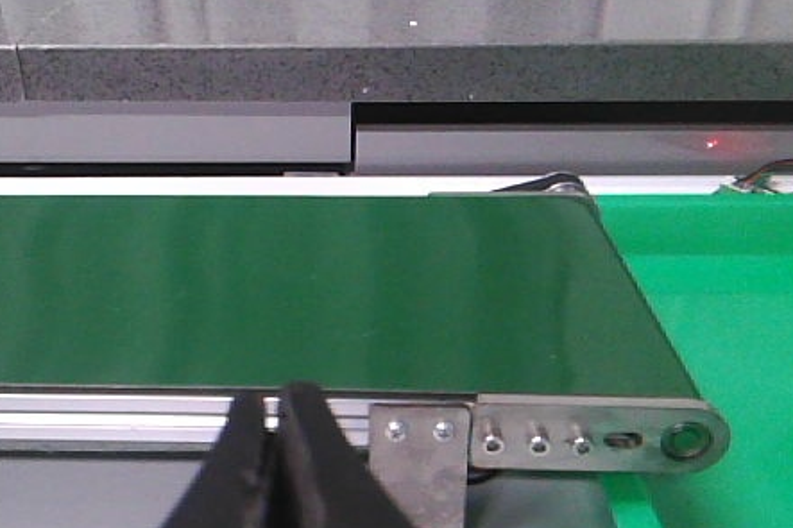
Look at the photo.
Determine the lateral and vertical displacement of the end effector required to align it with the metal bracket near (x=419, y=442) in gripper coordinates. Go 47 mm right and 105 mm down.
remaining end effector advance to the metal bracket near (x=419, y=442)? Approximately 154 mm.
